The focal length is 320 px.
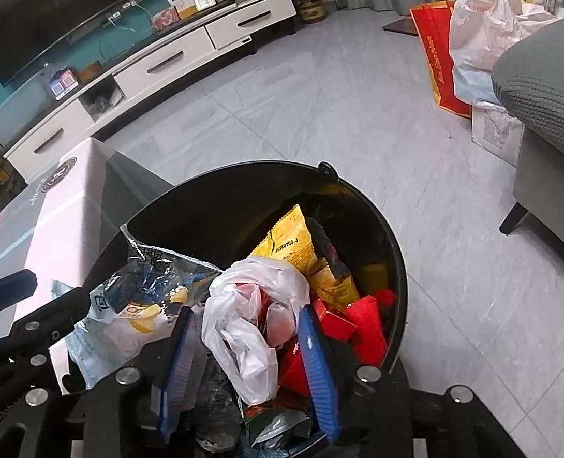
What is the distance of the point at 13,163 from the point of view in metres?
1.370

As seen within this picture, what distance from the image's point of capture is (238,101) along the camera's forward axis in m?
1.334

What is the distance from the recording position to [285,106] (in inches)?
45.92

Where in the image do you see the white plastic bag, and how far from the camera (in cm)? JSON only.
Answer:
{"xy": [251, 311], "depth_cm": 18.3}

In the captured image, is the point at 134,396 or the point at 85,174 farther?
the point at 85,174

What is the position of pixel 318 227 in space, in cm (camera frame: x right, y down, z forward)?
(2.8, -0.1, 23.9)

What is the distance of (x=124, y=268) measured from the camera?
0.212 meters

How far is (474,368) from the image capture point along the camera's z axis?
1.380ft

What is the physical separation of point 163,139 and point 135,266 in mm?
1277

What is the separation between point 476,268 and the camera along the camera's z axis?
0.532 meters

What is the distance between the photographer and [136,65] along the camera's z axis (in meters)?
1.464

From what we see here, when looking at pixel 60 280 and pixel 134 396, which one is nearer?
pixel 134 396

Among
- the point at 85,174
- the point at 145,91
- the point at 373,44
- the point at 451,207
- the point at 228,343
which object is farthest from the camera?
the point at 145,91

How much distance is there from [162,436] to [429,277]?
0.590 metres

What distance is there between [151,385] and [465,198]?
73.8cm

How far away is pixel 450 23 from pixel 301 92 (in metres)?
0.739

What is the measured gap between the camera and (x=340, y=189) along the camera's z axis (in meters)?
0.193

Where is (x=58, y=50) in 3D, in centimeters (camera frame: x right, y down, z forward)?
(-132.4, -110.7, 135.5)
